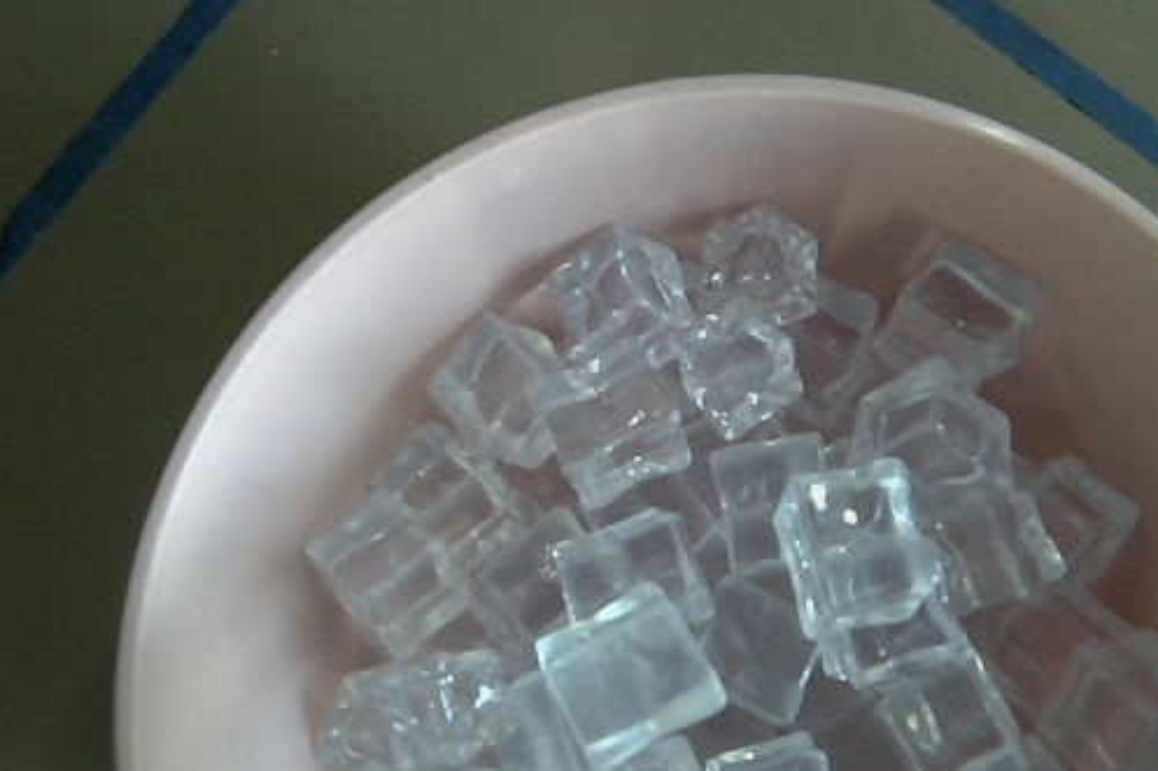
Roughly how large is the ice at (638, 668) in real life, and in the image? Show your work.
Real size ≈ 2.5 cm
Endpoints: (563, 709), (695, 638)
Apparent size = sqrt((695 - 563)^2 + (709 - 638)^2) = 150 px
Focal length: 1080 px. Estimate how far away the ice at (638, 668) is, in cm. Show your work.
Depth = focal length * real size / apparent size = 1080 * 2.5 / 150 = 18.0 cm
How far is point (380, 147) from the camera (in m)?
0.275
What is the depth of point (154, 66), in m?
0.276
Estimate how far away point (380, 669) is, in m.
0.219
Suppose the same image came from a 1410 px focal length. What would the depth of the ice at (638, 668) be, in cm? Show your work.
Depth = focal length * real size / apparent size = 1410 * 2.5 / 150 = 23.5 cm
